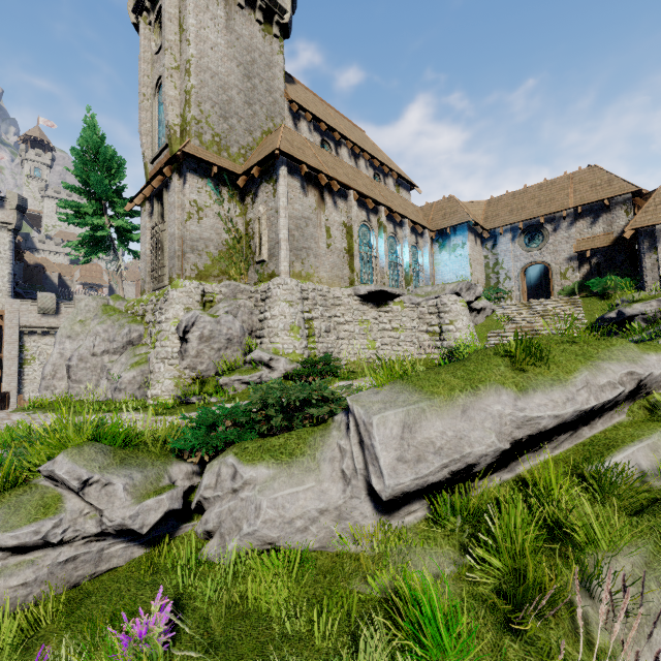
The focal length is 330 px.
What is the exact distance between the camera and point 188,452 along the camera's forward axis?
20.9ft

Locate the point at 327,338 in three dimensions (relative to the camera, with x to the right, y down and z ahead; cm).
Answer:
(-12, 36, 1555)

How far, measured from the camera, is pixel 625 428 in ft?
20.1

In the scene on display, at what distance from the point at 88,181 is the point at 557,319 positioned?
29.5 meters

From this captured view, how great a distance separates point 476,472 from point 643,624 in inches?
86.9

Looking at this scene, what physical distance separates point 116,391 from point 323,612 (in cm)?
1256

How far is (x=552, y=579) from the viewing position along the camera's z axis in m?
4.13

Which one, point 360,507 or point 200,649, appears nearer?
point 200,649

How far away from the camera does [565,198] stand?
74.7 ft

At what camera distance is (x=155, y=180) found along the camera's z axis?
53.6 feet

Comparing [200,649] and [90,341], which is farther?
[90,341]

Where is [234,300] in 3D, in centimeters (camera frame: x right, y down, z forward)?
(-434, -138, 1502)

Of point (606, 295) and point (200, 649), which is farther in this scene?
point (606, 295)

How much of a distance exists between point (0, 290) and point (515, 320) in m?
49.9

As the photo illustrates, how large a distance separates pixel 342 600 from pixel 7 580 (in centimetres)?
449

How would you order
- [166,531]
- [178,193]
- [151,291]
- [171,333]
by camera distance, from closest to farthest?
[166,531] → [171,333] → [178,193] → [151,291]

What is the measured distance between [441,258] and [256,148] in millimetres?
15303

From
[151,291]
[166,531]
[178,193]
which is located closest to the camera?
[166,531]

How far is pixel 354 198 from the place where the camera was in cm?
1853

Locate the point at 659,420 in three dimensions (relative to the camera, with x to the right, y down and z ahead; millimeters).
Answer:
(6022, 1655, 6051)

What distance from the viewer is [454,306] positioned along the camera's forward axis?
52.6 feet

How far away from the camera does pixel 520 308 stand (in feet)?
67.5

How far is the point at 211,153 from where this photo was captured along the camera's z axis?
16.1 metres
